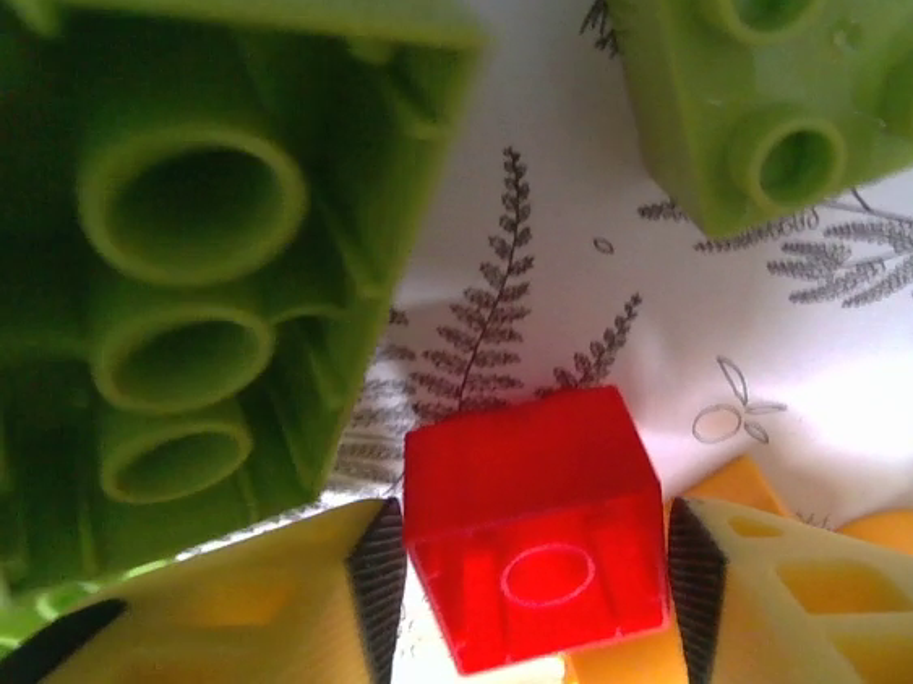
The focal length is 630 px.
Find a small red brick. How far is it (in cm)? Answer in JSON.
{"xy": [535, 547], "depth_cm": 8.3}
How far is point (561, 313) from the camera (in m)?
0.090
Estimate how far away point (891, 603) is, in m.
0.063
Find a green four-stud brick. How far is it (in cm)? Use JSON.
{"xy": [811, 52], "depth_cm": 5.6}
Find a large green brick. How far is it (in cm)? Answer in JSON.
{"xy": [197, 230], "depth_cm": 4.8}
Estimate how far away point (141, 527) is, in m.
0.072
